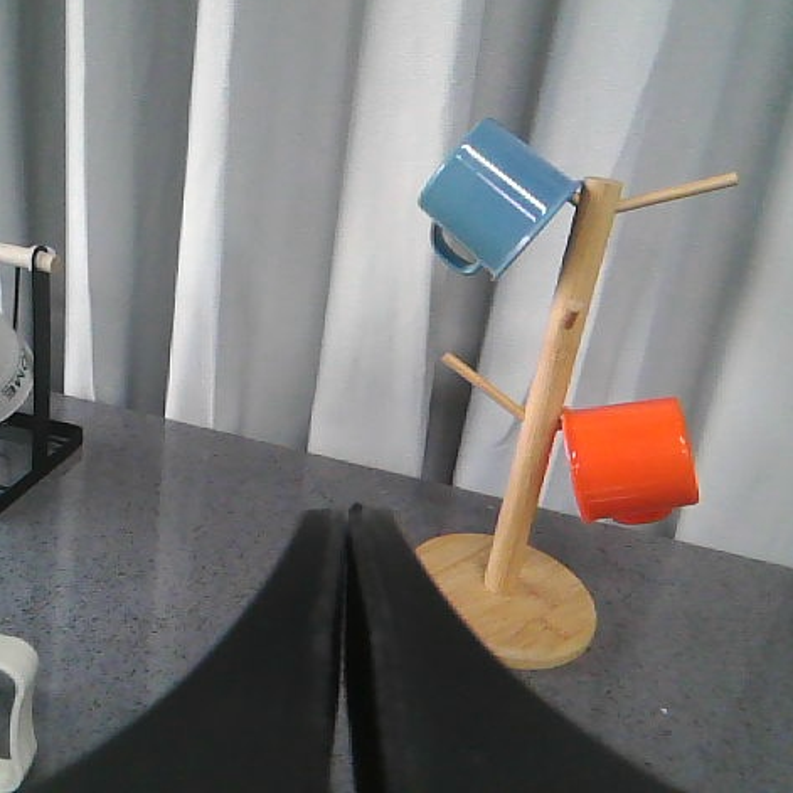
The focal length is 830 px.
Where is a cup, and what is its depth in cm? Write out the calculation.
Pixel: (492, 196)
Edge pixels: (439, 255), (532, 150)
Size in pixels = sqrt((532 - 439)^2 + (255 - 150)^2) = 140 px
Physical size ≈ 8.5 cm
Distance from the camera = focal length * physical size / size in pixels = 830 * 8.5 / 140 = 50.4 cm
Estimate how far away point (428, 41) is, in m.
0.617
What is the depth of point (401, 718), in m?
0.066
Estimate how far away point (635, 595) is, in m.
0.600
